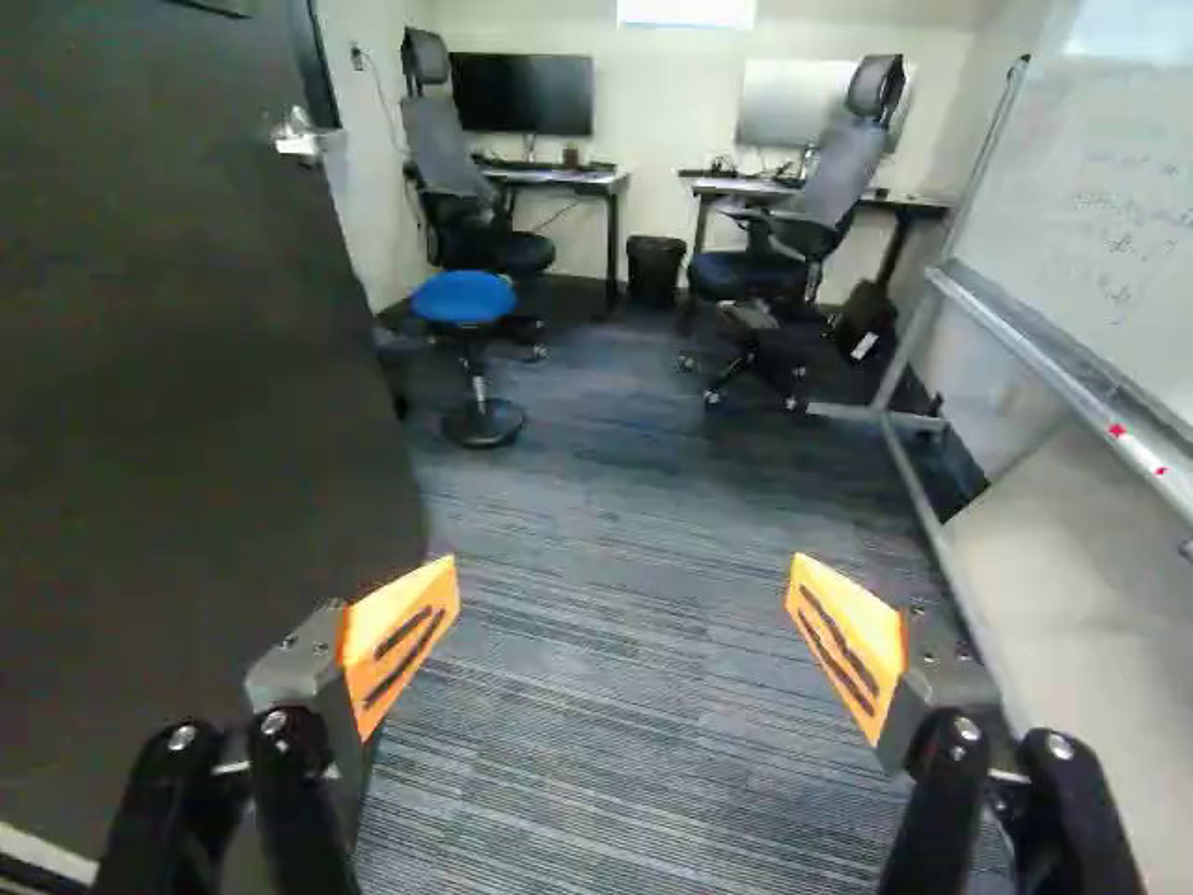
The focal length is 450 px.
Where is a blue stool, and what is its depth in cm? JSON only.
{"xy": [461, 306], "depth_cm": 137.1}
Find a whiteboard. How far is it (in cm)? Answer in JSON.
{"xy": [1074, 224], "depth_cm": 93.3}
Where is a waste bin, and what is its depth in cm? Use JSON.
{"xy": [657, 256], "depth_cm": 280.5}
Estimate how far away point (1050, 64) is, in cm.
106.6
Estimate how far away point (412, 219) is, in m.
2.675
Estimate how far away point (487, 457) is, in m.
1.663
